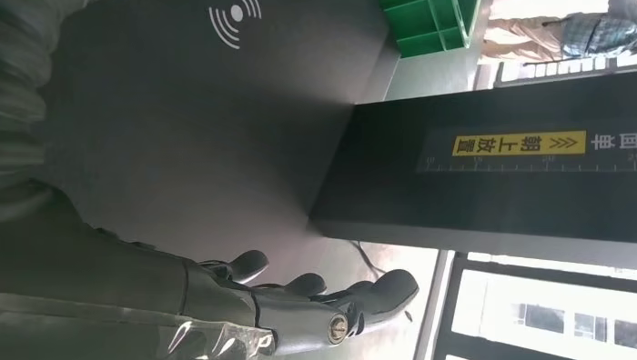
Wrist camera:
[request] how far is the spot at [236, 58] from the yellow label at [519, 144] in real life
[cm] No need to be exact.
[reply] ~21 centimeters
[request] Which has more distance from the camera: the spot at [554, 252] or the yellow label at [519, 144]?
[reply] the yellow label at [519, 144]
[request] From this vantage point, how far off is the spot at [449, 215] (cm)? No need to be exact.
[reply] ~28 centimeters
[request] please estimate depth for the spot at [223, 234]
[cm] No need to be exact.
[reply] ~27 centimeters
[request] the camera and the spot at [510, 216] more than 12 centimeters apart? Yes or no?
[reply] yes
